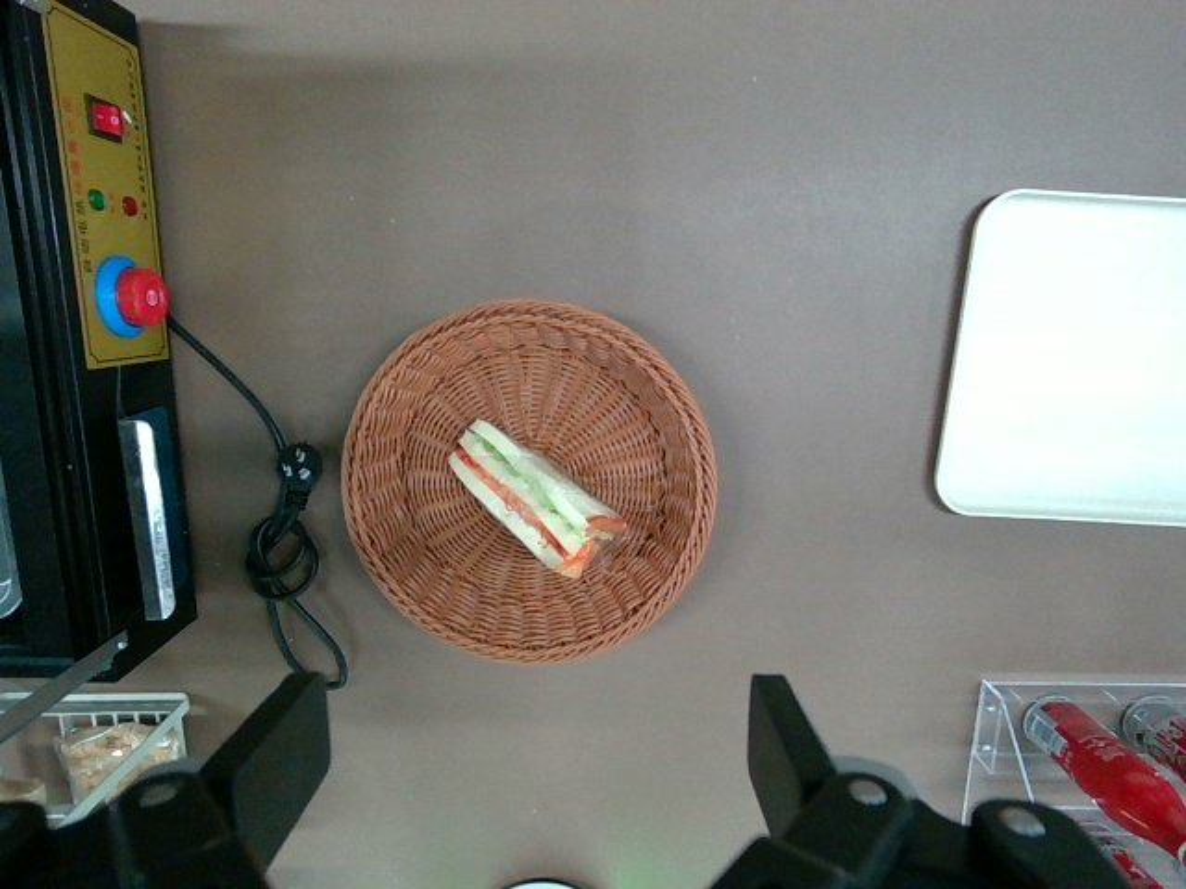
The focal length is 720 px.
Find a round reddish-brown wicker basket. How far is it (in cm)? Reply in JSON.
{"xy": [427, 539], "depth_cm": 61.2}
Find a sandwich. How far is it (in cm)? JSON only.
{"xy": [540, 500], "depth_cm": 51.7}
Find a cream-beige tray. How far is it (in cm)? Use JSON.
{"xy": [1073, 352], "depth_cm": 58.9}
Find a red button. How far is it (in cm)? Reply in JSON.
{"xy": [143, 297], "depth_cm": 50.8}
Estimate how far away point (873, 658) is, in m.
0.651
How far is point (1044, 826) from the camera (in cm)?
9.3
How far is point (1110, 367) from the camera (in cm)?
59.2
